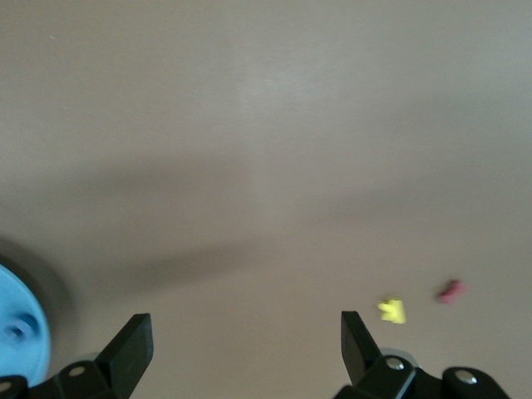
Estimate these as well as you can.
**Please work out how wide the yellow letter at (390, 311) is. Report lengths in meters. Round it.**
0.03 meters

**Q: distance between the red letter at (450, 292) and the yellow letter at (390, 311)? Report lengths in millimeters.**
82 millimeters

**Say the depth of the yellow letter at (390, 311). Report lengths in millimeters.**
387 millimeters

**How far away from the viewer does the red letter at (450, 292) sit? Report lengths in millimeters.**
398 millimeters

